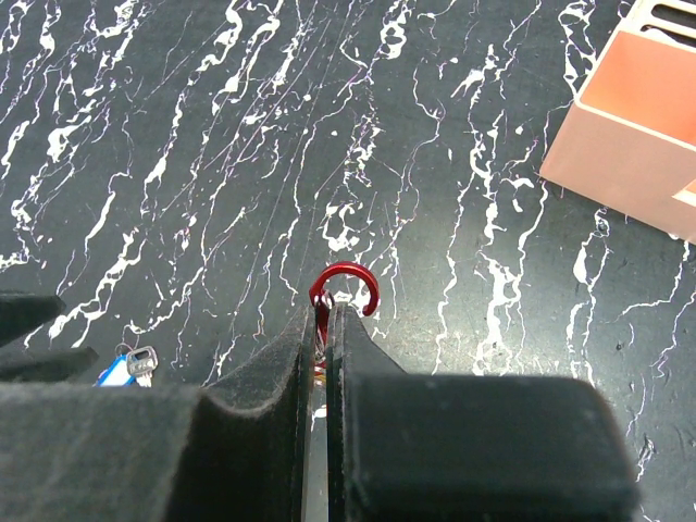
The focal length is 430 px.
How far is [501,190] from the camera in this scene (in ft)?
1.10

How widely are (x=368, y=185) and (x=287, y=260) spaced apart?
0.09 m

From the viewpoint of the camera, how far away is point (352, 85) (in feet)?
1.28

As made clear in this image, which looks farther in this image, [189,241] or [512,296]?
[189,241]

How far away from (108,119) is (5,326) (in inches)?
10.27

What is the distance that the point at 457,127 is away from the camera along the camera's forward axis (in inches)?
14.14

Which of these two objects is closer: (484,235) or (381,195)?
(484,235)

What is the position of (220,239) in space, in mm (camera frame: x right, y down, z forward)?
(-110, -22, 365)

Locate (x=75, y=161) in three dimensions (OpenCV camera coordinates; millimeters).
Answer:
(-269, -102, 417)

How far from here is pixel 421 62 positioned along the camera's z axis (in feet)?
1.26

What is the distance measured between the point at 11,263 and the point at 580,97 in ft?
1.59

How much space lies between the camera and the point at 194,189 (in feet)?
1.26

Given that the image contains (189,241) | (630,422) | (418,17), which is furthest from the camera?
(418,17)

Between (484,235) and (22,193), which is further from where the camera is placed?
(22,193)

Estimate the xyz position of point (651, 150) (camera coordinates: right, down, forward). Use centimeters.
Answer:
(17.9, -6.8, 25.0)

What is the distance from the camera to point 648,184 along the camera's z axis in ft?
0.90

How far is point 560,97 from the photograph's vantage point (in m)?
0.35

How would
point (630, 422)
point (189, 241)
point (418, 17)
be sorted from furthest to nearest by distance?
point (418, 17) → point (189, 241) → point (630, 422)

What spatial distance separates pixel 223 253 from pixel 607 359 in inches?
11.80

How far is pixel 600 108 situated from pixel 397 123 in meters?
0.16

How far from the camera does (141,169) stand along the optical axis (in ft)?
1.31

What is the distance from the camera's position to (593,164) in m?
0.29

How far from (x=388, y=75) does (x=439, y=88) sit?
49 mm
